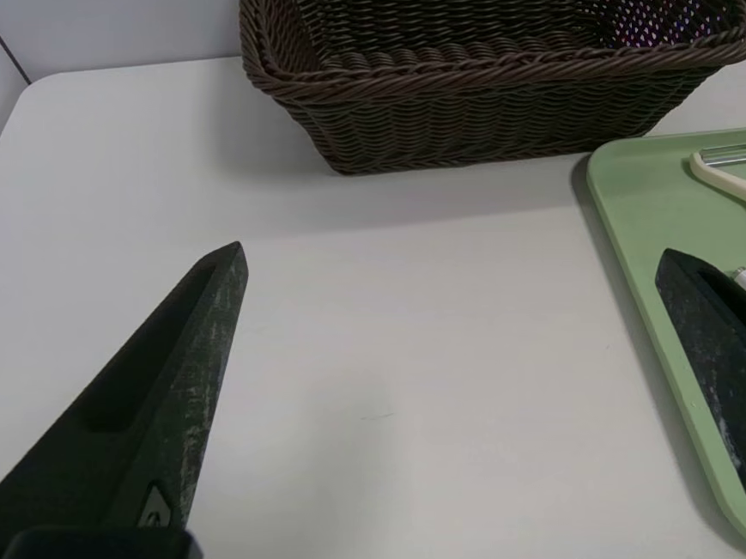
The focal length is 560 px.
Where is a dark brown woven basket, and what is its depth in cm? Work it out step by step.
Position in the image: (436, 67)
Endpoints: (245, 70), (715, 70)
Size in pixels = 715 - 245 = 470 px
Physical size ≈ 26.3 cm
Distance from the camera = focal length × physical size / size in pixels = 560 × 26.3 / 470 = 31.3 cm
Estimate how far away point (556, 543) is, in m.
0.246
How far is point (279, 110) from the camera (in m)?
0.434
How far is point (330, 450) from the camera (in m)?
0.274
